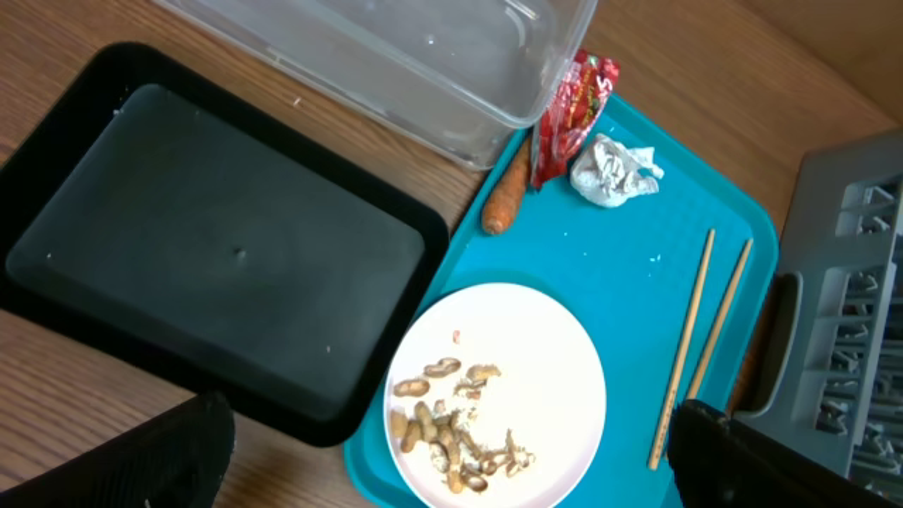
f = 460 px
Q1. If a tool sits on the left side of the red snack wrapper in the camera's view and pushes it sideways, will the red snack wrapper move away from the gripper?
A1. Yes

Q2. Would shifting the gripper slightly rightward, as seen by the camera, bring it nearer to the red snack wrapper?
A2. Yes

